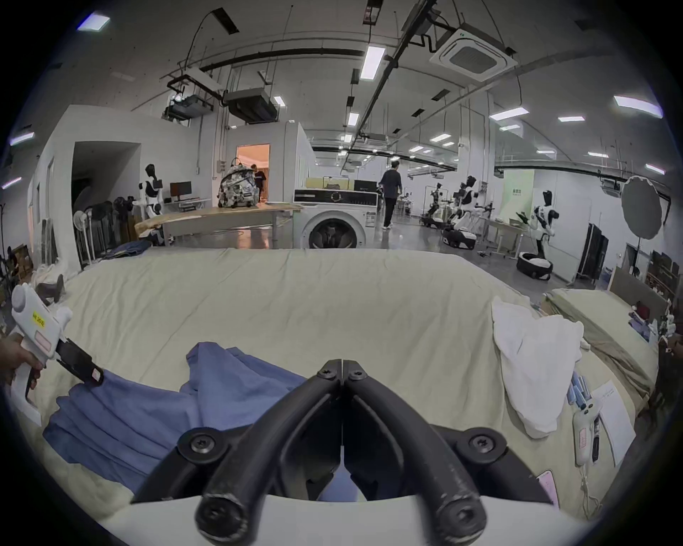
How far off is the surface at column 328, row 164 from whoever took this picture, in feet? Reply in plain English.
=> Approximately 24.2ft.
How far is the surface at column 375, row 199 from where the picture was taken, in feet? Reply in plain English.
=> Depth: 4.4ft.
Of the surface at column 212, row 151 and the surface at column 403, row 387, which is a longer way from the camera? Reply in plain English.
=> My answer is the surface at column 212, row 151.
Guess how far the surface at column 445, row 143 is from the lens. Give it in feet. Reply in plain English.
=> About 20.6ft.
